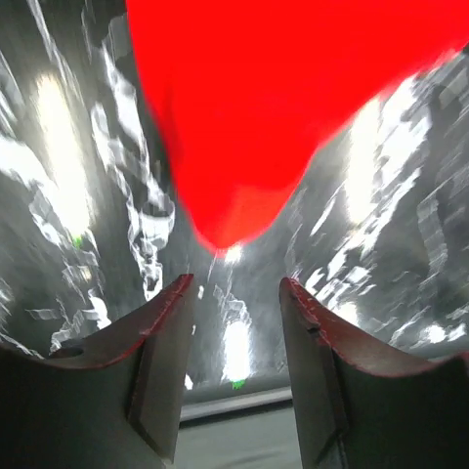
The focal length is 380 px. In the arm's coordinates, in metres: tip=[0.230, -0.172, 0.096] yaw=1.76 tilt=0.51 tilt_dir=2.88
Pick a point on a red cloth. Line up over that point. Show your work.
Red cloth: pixel (252, 82)
Going straight down, the gripper lands at: (206, 217)
Error right in the picture ≈ 0.027 m
Error up in the picture ≈ 0.072 m
Picture right, in the arm's axes = (cos(yaw), sin(yaw)) = (cos(1.76), sin(1.76)) = (-0.188, 0.982)
Picture up, in the arm's axes = (-sin(yaw), cos(yaw)) = (-0.982, -0.188)
Move = error right * picture right + error up * picture up = 0.027 * (-0.188, 0.982) + 0.072 * (-0.982, -0.188) = (-0.076, 0.013) m
Target = tip + move = (0.230, -0.172) + (-0.076, 0.013) = (0.154, -0.159) m
Distance to move = sqrt((-0.076)^2 + 0.013^2) = 0.077 m
Lined up before the move (within 0.02 m)? 0.077 >= 0.02, so no
